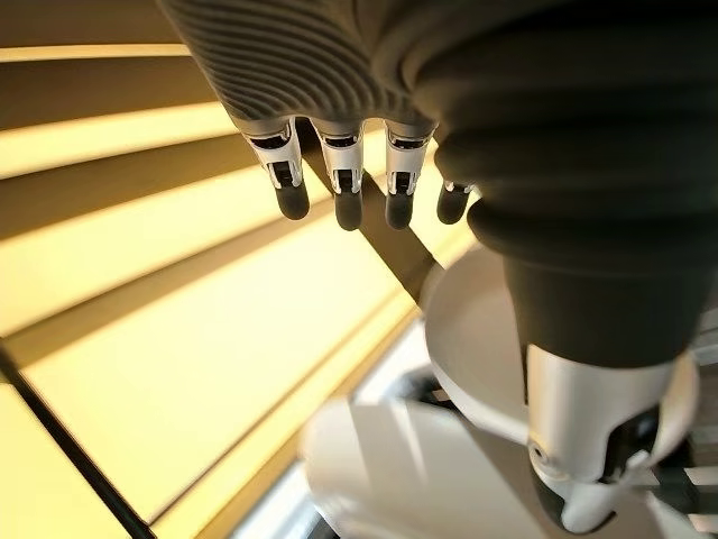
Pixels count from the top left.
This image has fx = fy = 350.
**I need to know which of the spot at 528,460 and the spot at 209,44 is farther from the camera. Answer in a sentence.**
In terms of distance to the camera, between the spot at 528,460 and the spot at 209,44 the larger belongs to the spot at 528,460.

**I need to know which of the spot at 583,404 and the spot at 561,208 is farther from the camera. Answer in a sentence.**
In terms of distance to the camera, between the spot at 583,404 and the spot at 561,208 the larger belongs to the spot at 583,404.

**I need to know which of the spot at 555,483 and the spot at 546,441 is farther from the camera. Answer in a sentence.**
In terms of distance to the camera, between the spot at 555,483 and the spot at 546,441 the larger belongs to the spot at 555,483.

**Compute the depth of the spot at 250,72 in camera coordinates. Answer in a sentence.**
From the viewpoint of this photo, the spot at 250,72 is 8.2cm away.

